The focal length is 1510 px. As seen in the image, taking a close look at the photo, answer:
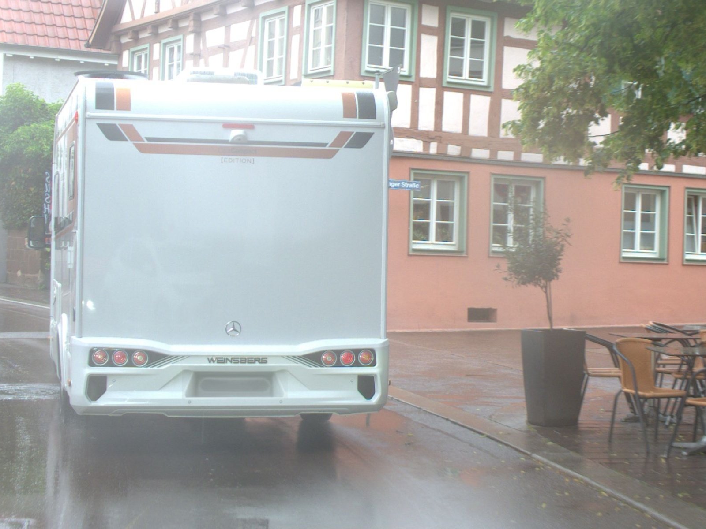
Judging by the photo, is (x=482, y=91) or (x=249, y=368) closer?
(x=249, y=368)

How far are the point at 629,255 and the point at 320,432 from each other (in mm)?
15869

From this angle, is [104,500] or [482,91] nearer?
[104,500]

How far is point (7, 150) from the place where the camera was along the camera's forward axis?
34637 millimetres

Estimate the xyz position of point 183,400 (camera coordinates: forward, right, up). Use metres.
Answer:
(10.10, -1.13, -0.90)

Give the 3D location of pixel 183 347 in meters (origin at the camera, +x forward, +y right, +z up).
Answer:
(10.20, -1.14, -0.56)

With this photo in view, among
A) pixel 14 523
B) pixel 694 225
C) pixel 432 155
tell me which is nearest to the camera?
pixel 14 523

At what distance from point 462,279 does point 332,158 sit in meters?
13.5

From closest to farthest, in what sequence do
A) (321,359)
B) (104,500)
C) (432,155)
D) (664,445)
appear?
(104,500) → (321,359) → (664,445) → (432,155)

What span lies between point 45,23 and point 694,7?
28068mm

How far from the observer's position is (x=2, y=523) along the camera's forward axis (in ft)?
26.3

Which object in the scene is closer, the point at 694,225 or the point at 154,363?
the point at 154,363

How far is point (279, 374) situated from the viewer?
10288 mm

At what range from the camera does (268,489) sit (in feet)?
33.3

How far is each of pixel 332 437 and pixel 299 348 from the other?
2.15ft

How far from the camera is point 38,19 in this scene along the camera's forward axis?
37.5 m

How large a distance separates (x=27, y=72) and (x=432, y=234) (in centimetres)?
1682

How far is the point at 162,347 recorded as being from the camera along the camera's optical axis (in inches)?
400

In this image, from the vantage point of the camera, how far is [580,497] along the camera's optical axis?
29.3ft

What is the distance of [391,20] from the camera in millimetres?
25824

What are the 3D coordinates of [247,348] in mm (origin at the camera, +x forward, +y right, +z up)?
(10281, -720, -566)

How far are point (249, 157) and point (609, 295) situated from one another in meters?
15.7

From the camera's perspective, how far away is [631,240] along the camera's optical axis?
83.4 ft
